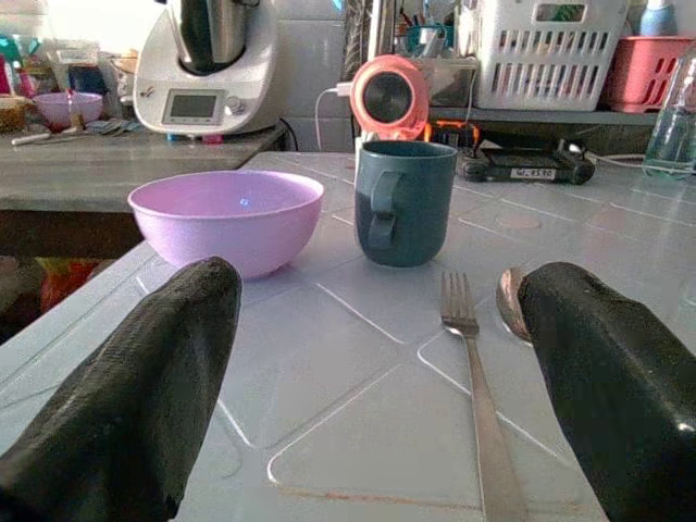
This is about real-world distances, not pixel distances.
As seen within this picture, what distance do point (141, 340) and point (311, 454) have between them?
0.460ft

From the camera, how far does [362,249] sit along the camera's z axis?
0.366 metres

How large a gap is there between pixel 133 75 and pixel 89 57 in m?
0.136

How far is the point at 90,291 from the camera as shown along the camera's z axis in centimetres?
31.4

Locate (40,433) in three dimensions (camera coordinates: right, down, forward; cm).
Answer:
(-3.7, 2.2, 5.3)

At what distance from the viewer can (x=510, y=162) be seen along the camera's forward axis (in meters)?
0.635

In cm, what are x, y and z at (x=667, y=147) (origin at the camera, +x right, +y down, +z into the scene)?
(49.8, -16.5, 67.9)

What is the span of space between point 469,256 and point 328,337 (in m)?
0.180

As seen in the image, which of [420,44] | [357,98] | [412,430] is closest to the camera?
[412,430]

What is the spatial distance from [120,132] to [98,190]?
46.8cm

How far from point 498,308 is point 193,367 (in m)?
0.260

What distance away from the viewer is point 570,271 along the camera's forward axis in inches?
3.57

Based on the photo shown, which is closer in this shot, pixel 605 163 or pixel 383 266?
pixel 383 266

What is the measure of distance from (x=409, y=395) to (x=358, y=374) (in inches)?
1.15

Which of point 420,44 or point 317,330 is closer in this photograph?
point 317,330

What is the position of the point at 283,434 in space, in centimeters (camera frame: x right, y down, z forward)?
(-2.8, 8.0, 19.3)

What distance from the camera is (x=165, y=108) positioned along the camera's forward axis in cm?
88.3

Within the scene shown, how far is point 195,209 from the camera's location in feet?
1.173

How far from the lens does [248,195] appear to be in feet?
1.277

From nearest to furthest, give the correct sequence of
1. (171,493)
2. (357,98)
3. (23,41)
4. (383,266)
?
1. (171,493)
2. (383,266)
3. (357,98)
4. (23,41)

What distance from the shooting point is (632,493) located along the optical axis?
64 millimetres

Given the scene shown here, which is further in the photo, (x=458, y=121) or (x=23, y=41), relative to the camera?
(x=23, y=41)

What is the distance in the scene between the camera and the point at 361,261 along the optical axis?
1.197 feet
